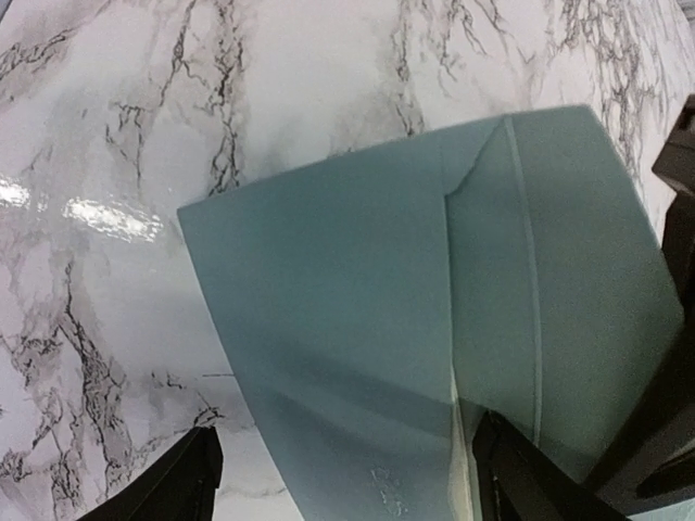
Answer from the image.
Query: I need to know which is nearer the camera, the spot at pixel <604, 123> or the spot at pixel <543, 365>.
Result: the spot at pixel <543, 365>
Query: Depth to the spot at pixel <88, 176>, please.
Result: about 11.1 cm
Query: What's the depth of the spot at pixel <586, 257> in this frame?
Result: about 5.5 cm
